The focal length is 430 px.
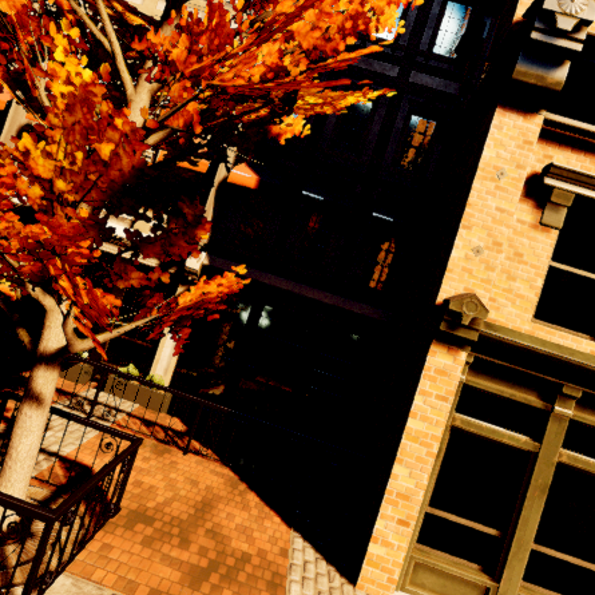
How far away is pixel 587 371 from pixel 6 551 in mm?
7248

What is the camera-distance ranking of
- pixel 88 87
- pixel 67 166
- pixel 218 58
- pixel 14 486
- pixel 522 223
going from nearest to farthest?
pixel 218 58 → pixel 88 87 → pixel 67 166 → pixel 14 486 → pixel 522 223

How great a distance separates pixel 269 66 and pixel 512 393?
5315 mm

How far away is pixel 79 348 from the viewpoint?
450 cm

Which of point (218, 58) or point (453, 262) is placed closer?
point (218, 58)

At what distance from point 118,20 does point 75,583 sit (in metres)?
6.50

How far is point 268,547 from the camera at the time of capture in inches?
250

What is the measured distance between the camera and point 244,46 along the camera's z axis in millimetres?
2921

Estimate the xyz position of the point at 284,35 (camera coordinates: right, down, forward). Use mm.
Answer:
(-131, -2550, 3968)

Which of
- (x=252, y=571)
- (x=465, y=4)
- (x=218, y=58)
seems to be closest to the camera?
(x=218, y=58)

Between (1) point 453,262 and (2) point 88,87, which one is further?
(1) point 453,262

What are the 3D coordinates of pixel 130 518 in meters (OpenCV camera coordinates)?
(-2.27, 2.95, 5.95)

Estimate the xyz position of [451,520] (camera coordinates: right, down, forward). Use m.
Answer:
(2.19, 3.14, 6.39)

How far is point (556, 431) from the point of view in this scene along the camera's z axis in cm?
613

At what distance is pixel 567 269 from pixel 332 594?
5.53m

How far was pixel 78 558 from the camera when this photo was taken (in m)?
4.98

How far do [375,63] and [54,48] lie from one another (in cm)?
879

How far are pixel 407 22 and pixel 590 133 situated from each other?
634 centimetres

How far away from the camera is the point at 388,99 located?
33.8 feet

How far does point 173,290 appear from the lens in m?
10.5

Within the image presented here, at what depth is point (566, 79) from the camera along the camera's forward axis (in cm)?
589

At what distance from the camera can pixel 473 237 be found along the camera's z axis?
237 inches

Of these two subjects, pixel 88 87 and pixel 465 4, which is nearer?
pixel 88 87
